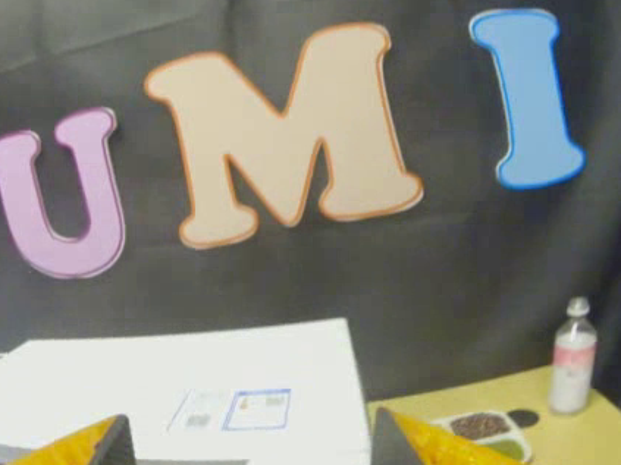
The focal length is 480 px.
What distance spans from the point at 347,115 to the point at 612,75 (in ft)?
1.767

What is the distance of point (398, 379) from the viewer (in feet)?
2.640

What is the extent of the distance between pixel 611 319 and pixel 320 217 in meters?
0.639

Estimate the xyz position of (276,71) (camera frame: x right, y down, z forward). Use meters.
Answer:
(-0.049, -0.297, 0.721)

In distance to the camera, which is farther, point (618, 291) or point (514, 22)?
point (618, 291)

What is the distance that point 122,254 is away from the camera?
783mm

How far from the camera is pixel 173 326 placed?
80.0cm

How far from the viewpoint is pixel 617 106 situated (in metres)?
0.722

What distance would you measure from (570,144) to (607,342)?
17.91 inches

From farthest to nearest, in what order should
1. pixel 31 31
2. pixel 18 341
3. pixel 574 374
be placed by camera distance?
pixel 18 341 > pixel 31 31 > pixel 574 374

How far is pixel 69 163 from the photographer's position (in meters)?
0.763

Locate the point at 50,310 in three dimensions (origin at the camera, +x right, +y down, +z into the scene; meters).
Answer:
(-0.505, 0.179, 0.811)

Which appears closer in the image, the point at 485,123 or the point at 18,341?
the point at 485,123

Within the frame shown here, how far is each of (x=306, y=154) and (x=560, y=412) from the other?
0.633m

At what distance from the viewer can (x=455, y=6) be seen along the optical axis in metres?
0.695

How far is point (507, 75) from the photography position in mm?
714

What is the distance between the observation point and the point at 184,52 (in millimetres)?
722

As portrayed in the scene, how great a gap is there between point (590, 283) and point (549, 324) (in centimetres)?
12.0

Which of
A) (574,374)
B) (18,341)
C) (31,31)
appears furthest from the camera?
(18,341)

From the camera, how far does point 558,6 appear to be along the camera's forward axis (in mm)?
688

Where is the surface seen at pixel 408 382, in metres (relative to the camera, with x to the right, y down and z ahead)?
(0.185, 0.307, 0.806)

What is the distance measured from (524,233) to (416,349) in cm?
29.6
